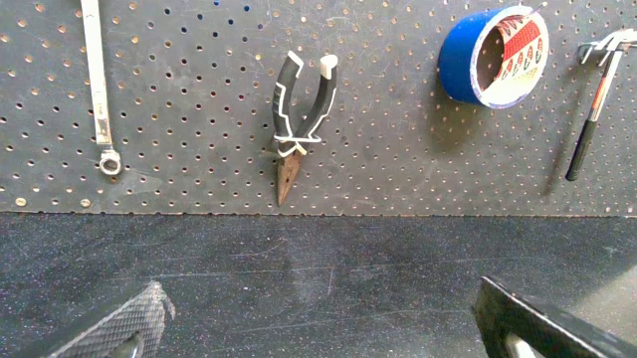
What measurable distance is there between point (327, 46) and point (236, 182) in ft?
0.55

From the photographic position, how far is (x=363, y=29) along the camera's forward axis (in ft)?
1.03

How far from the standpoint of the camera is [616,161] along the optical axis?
0.47 metres

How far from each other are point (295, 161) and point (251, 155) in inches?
1.85

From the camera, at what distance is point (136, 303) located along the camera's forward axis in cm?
8.2

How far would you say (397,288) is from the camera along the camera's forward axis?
1.014 feet

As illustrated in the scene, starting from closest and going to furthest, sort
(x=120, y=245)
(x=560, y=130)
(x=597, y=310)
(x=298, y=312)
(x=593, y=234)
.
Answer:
(x=298, y=312), (x=120, y=245), (x=597, y=310), (x=560, y=130), (x=593, y=234)

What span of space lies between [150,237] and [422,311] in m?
0.26

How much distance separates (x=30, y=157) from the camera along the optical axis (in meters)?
0.29

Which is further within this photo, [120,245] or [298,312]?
[120,245]

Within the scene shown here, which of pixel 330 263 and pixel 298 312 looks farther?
pixel 330 263

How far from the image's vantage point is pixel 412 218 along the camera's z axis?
0.42m

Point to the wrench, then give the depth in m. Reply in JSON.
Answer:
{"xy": [97, 85], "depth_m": 0.274}

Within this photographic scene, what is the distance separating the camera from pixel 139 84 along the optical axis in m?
0.29

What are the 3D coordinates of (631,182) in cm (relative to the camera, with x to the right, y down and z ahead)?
(49.7, 0.4, 49.8)

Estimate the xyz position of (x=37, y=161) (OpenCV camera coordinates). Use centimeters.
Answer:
(-25.0, -1.7, 29.2)

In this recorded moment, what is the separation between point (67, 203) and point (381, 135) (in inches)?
13.01

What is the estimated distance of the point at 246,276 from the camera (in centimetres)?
28.9
